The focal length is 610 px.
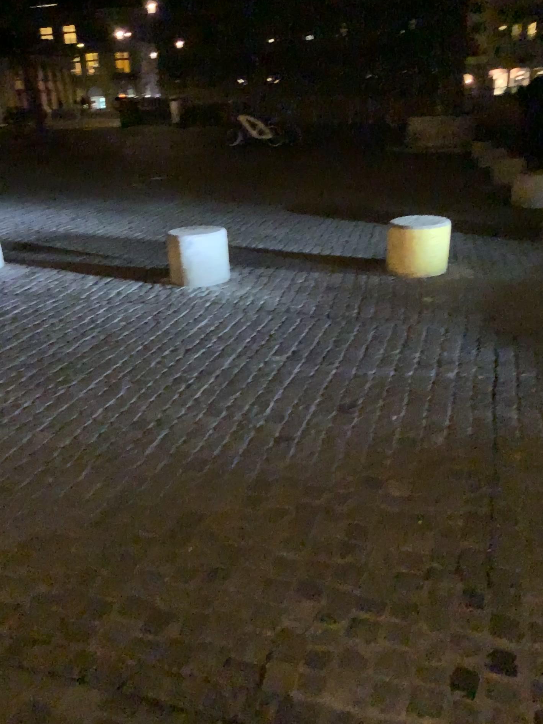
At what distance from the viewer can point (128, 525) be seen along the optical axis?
221 cm

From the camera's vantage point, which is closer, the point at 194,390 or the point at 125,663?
the point at 125,663

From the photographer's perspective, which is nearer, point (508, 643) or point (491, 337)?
point (508, 643)

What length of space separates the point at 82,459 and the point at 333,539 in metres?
1.16

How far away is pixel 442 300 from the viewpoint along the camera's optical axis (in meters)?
4.63

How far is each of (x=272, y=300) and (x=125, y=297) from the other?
1.19 meters

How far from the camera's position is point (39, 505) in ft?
7.65

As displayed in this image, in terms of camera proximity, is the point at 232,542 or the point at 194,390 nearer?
the point at 232,542

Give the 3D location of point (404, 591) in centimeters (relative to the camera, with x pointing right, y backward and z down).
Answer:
(41, -188, 70)

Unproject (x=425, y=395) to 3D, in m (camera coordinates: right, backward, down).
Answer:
(0.77, -3.08, 0.17)

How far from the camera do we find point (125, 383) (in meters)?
3.30

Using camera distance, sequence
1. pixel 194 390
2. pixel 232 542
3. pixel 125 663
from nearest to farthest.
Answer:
pixel 125 663 < pixel 232 542 < pixel 194 390

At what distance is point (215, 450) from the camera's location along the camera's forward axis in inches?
105

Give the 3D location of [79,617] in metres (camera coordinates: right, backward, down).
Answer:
(-0.57, -1.84, 0.77)

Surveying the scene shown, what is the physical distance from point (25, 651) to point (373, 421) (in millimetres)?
1705

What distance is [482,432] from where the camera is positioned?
2721 mm

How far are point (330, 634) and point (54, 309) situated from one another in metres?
3.57

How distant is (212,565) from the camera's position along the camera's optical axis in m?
2.01

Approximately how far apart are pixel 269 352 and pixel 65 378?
1.18 metres

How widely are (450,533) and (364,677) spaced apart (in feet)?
2.18

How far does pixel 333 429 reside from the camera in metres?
2.79

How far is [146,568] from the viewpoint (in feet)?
6.58

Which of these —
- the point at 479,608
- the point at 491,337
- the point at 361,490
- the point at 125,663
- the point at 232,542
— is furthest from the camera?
the point at 491,337
